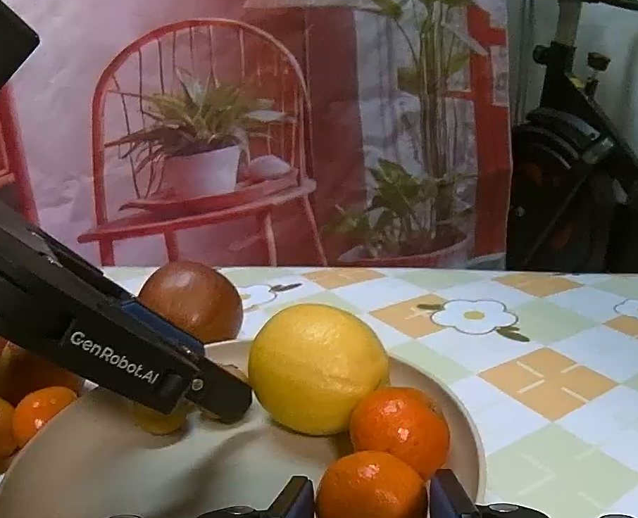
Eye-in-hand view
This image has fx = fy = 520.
Input: Which is the far one, pixel (522,77) or pixel (246,8)?
a) pixel (246,8) b) pixel (522,77)
Output: b) pixel (522,77)
Input: Which is the far one, pixel (278,39) or pixel (27,396)?
a) pixel (278,39) b) pixel (27,396)
Output: a) pixel (278,39)
Input: Which is the far one, pixel (452,91) or pixel (157,124)?
a) pixel (452,91) b) pixel (157,124)
Output: a) pixel (452,91)
Input: In this picture, how far from the camera is pixel (110,148)?
a) 44.3 cm b) 86.2 cm
Output: b) 86.2 cm
Input: What is the distance between pixel (27,396) and pixel (452,91), measured point to point?
a) 106.2 cm b) 217.8 cm
Output: a) 106.2 cm
